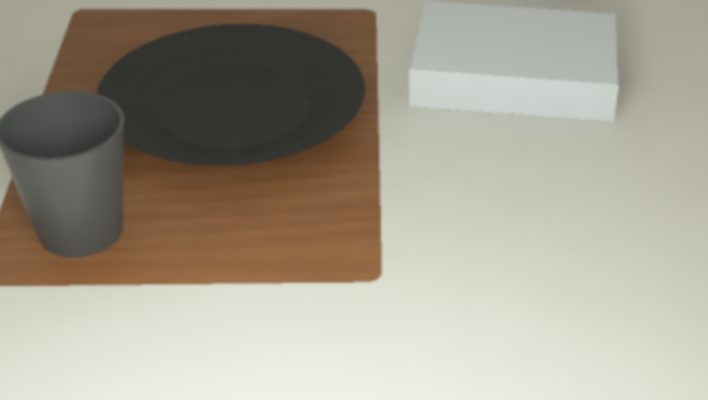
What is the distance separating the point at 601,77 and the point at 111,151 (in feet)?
1.409

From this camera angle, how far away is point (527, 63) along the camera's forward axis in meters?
1.084

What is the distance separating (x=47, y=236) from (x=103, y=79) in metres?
0.218

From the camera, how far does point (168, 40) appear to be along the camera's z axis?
3.794 ft

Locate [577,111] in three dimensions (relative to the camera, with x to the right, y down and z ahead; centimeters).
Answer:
(19.6, -7.8, 107.5)

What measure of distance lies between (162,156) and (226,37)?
202 millimetres

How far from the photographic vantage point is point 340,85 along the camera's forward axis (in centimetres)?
110.1

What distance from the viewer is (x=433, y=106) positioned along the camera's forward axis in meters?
1.095

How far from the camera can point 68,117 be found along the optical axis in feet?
3.102

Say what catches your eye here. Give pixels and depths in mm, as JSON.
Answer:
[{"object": "plate", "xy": [233, 93], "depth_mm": 1111}, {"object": "box", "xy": [514, 61], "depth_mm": 1086}, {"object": "cup", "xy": [71, 186], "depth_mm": 887}]

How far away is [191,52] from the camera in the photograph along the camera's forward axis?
3.784ft

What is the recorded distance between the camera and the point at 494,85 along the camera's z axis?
3.519 ft

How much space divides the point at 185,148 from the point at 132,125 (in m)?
0.054

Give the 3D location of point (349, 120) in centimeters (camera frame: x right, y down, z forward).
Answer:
(-0.3, -6.7, 104.4)

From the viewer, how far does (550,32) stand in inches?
44.36
